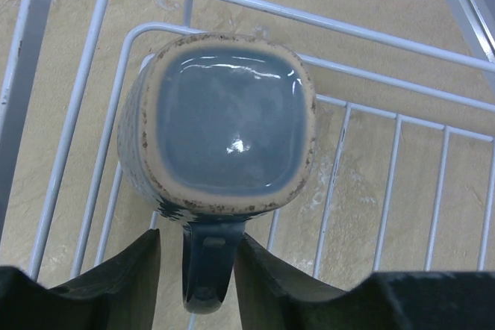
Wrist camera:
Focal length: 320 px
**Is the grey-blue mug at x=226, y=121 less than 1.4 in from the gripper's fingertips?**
No.

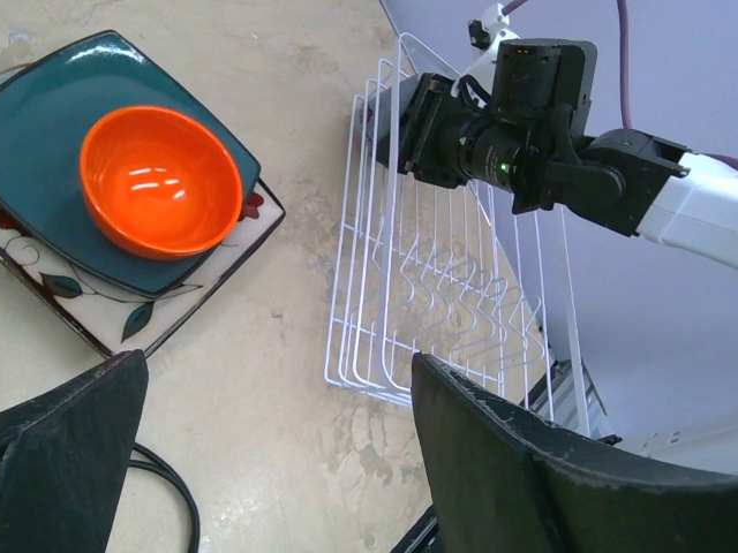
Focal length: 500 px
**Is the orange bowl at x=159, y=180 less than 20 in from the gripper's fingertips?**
Yes.

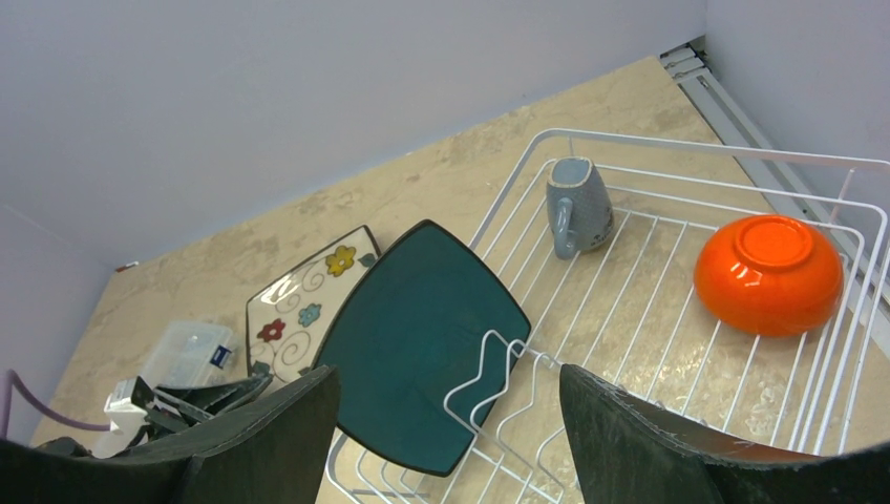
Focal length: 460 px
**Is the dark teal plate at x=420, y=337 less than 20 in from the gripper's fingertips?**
Yes.

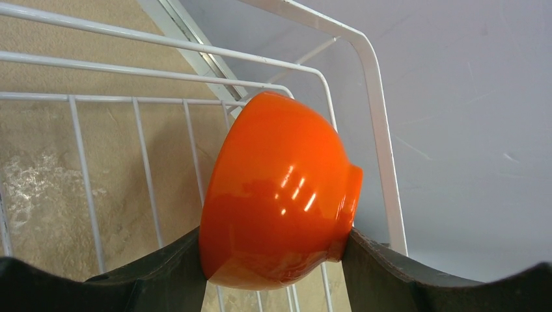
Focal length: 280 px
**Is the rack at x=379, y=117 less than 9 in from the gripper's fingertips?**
Yes.

